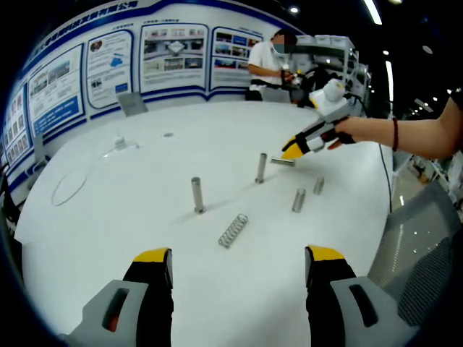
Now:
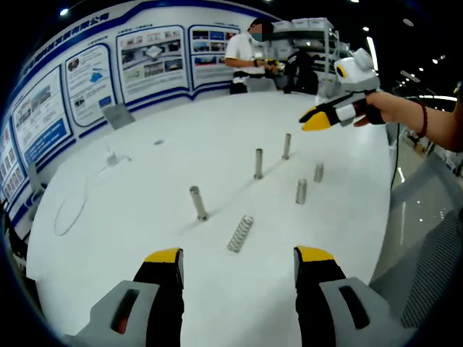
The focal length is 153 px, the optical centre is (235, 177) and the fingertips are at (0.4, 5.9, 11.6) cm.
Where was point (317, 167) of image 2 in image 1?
[318, 180]
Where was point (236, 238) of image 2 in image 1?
[228, 234]
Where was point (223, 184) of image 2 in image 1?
[224, 182]
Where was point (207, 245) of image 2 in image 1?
[199, 237]
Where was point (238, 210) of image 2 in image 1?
[234, 208]
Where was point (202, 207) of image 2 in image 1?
[201, 200]
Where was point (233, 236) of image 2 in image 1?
[225, 232]
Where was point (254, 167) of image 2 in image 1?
[256, 170]
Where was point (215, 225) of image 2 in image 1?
[210, 219]
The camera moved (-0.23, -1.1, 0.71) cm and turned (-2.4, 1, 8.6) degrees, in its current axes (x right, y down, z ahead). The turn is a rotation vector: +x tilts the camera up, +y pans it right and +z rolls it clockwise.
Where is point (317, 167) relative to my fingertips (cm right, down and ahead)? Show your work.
In image 1: (318, 180)
Lens distortion: small
Without the rotation = (318, 180) rotated by (2.4, -1, -8.6) degrees = (314, 161)
Parallax in y = 161 - 167 = -6 px, too small to triangulate
Estimated depth ~ 28.3 cm
Right of the camera ~ 16.9 cm
Down from the camera ~ -2.1 cm
From the fingertips = (right, down, depth) - fingertips = (16.9, -2.1, 28.3) - (0.4, 5.9, 11.6) = (16.5, -8.0, 16.7) cm
Between the fingers? no
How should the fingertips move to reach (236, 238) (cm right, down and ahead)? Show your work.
In image 1: (228, 234)
Lens distortion: small
Without the rotation = (228, 234) rotated by (2.4, -1, -8.6) degrees = (233, 227)
Parallax in y = 227 - 238 = -11 px
Pixels from centre = 227 - 177 = 50 px
Depth = (focal length * move down - pixels from centre * move ahead) / parallax = (153 * (-1.1) - 50 * 0.71) / (-11) = (-168.3 - 35.5) / (-11) = -203.8 / (-11) = 18.5 cm
Right of the camera ~ 0.2 cm
Down from the camera ~ 7.8 cm
From the fingertips = (right, down, depth) - fingertips = (0.2, 7.8, 18.5) - (0.4, 5.9, 11.6) = (-0.2, 1.9, 6.9) cm
Between the fingers? no
